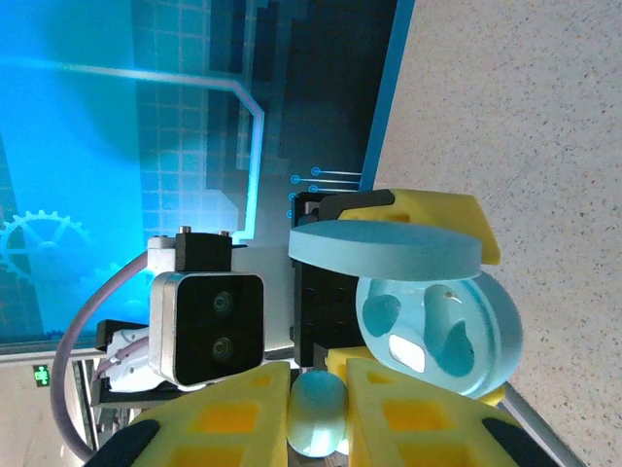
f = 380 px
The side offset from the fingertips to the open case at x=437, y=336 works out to 3.5 cm right.
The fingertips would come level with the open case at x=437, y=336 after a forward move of 1.9 cm.
